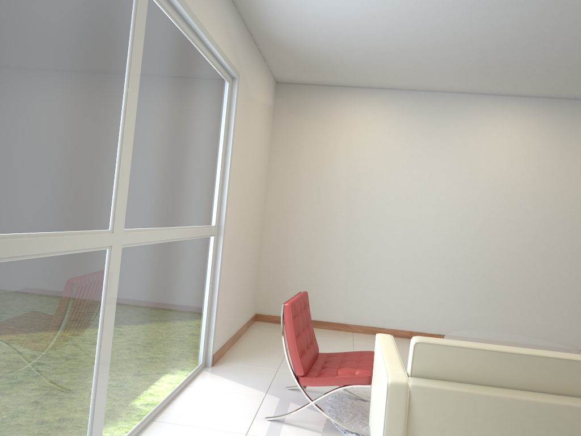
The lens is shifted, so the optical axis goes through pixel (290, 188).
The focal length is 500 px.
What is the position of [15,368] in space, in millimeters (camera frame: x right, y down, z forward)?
(-1037, 680, 1894)

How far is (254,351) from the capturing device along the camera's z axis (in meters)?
5.18

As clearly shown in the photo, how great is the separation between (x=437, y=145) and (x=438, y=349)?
4.57 metres

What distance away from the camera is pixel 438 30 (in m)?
4.52

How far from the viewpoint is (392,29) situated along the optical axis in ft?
15.0

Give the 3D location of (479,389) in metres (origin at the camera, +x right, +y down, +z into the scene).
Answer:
(0.83, 0.89, 2.22)

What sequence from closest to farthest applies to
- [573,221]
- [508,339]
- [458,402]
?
[458,402] < [508,339] < [573,221]

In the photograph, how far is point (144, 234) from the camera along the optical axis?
2.95 m

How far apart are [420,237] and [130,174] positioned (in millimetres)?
4546

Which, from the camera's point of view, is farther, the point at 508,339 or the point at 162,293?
the point at 508,339

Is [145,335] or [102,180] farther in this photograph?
[145,335]

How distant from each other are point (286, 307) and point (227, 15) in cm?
239

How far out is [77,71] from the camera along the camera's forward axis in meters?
2.14

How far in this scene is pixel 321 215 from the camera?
260 inches

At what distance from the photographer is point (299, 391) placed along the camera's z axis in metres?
4.12

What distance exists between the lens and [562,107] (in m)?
6.33

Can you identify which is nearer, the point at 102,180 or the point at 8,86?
the point at 8,86

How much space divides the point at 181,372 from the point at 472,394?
244 centimetres

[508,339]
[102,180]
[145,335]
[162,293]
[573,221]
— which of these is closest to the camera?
[102,180]

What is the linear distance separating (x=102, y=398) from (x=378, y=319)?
4.41 m

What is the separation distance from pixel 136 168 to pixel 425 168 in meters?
4.51

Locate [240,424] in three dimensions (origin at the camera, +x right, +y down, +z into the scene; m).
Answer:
(-0.34, 1.59, 3.37)

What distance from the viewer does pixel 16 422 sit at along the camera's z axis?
1.92 meters
